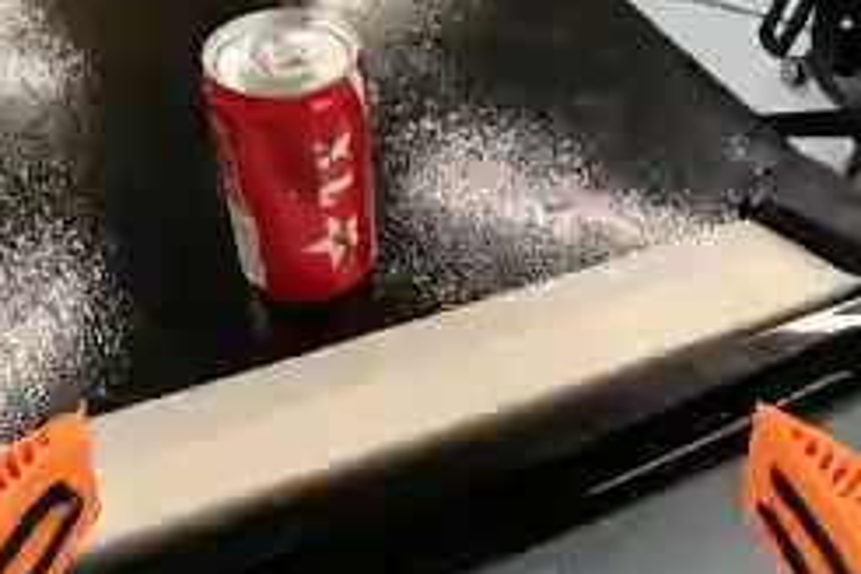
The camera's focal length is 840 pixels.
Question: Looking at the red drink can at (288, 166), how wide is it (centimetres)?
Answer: 5.5 centimetres.

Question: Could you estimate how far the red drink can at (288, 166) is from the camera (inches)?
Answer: 11.4 inches.

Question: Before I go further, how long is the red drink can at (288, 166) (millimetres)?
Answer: 113 millimetres.

